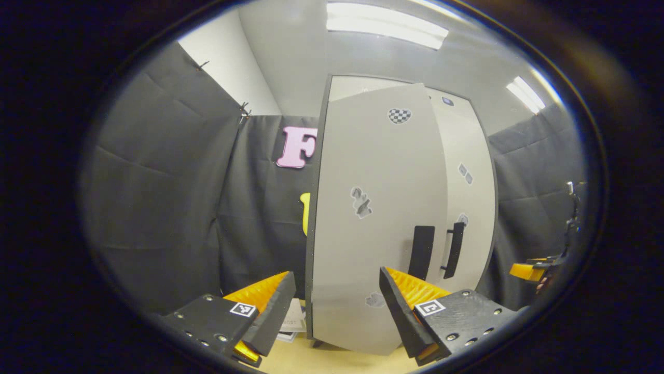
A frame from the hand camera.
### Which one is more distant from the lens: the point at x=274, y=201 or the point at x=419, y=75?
The point at x=419, y=75 is the more distant one.

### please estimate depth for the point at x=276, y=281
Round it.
About 0.11 m.

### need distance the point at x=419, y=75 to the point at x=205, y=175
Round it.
Roughly 2.46 m in a straight line.

